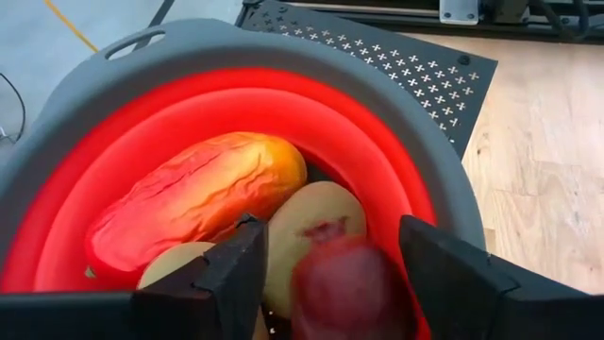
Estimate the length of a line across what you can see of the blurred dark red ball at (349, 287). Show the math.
Actual span: about 3.7 cm
Edges: (292, 287), (407, 287)
Span in pixels = 407 - 292 = 115 px
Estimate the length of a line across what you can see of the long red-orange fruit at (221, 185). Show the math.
Actual span: about 11.4 cm
Edges: (86, 254), (297, 148)
Span in pixels = sqrt((297 - 86)^2 + (254 - 148)^2) = 236 px
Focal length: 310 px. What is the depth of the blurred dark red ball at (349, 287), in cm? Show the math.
Distance = focal length * actual span / span in pixels = 310 * 3.7 / 115 = 10.0 cm
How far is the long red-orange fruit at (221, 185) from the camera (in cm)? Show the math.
Distance = focal length * actual span / span in pixels = 310 * 11.4 / 236 = 15.0 cm
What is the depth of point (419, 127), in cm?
12.3
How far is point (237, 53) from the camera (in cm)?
16.0
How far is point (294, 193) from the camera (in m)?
0.156
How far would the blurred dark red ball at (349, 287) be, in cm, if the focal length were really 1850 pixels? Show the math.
Distance = focal length * actual span / span in pixels = 1850 * 3.7 / 115 = 59.5 cm
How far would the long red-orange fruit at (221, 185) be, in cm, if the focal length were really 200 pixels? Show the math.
Distance = focal length * actual span / span in pixels = 200 * 11.4 / 236 = 9.7 cm
